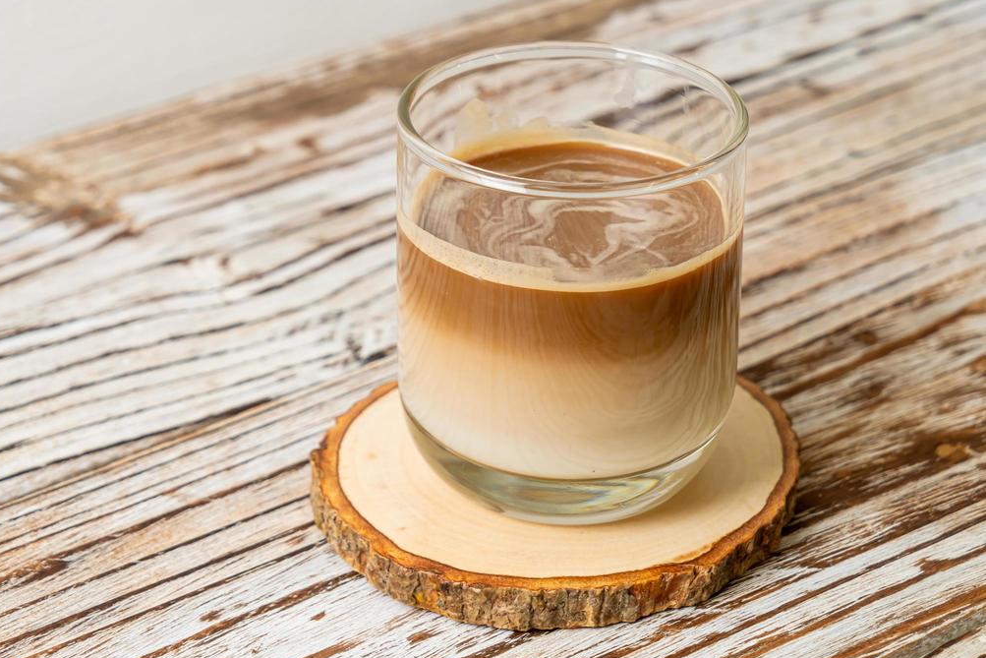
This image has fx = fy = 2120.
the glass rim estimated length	3.1 inches
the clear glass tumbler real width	3.0 inches
